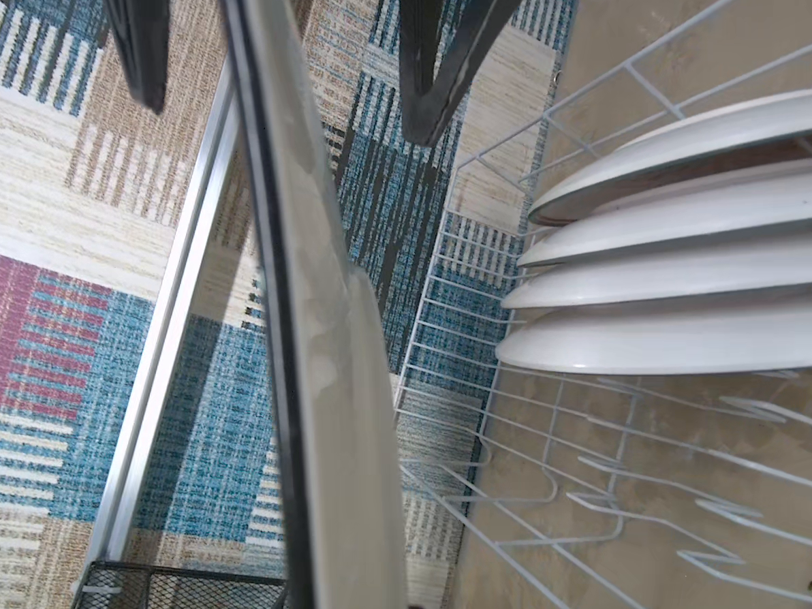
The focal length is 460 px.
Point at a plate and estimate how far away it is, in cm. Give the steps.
Position in the image: (772, 329)
Endpoints: (732, 294), (738, 371)
Apparent span = √((738 - 732)² + (371 - 294)²) = 77 px
True span ≈ 2.9 cm
Distance = focal length × true span / apparent span = 460 × 2.9 / 77 = 17.3 cm
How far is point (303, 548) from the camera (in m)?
0.059
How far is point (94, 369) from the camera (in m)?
0.455
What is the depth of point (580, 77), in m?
0.557
